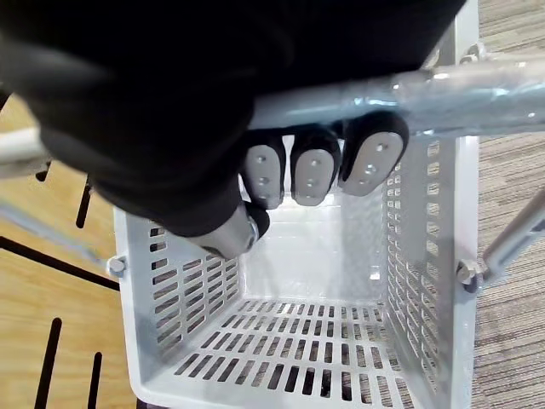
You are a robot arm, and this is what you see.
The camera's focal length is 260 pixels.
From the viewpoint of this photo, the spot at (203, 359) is 26 centimeters away.
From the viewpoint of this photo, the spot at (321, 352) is 27 centimeters away.
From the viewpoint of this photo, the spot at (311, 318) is 33 centimeters away.
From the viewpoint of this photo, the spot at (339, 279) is 36 centimeters away.
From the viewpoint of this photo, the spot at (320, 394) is 22 centimeters away.
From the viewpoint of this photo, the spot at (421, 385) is 20 centimeters away.
